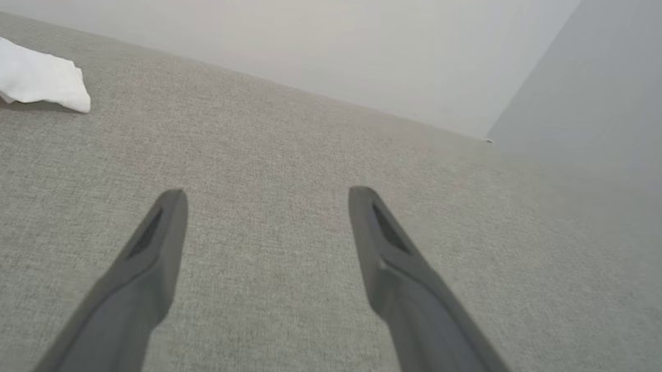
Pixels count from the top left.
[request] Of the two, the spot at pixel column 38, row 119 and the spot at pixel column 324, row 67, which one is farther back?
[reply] The farther one is the spot at pixel column 324, row 67.
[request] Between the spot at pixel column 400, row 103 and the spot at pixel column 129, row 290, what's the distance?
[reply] Around 26.6 inches.
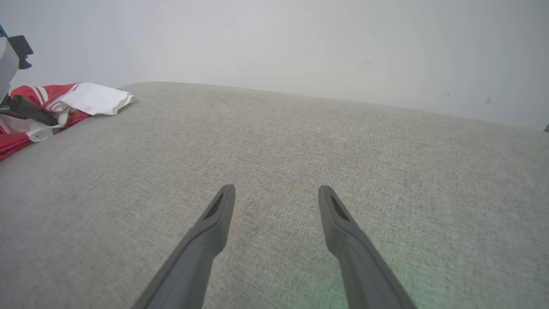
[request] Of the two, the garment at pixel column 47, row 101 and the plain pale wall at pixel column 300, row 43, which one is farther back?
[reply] The farther one is the plain pale wall.
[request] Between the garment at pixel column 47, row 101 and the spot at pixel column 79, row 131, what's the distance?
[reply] Around 3.2 inches.
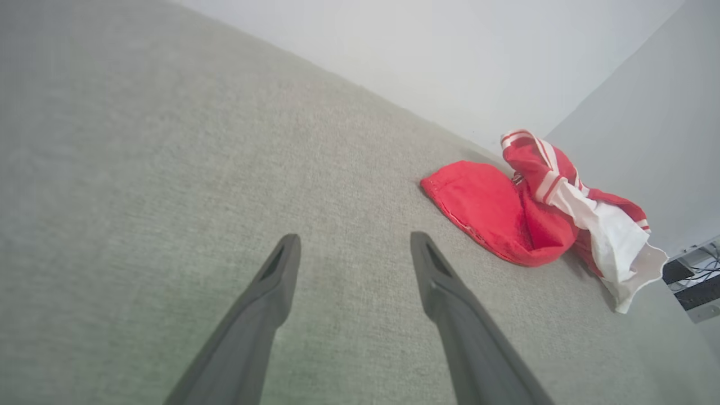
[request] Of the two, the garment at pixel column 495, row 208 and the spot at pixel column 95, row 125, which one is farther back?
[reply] The farther one is the garment at pixel column 495, row 208.
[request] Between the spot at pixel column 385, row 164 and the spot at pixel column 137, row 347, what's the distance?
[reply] Around 8.4 inches.
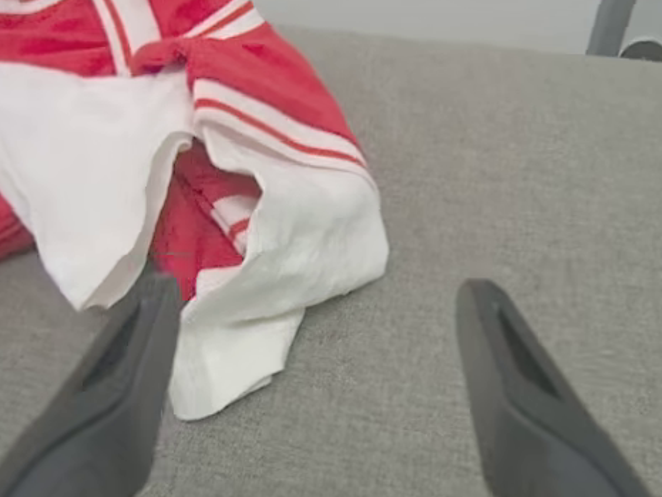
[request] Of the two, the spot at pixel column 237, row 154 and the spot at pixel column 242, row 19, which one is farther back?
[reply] The farther one is the spot at pixel column 242, row 19.
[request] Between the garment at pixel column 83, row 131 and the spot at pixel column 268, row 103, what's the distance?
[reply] Around 2.5 inches.
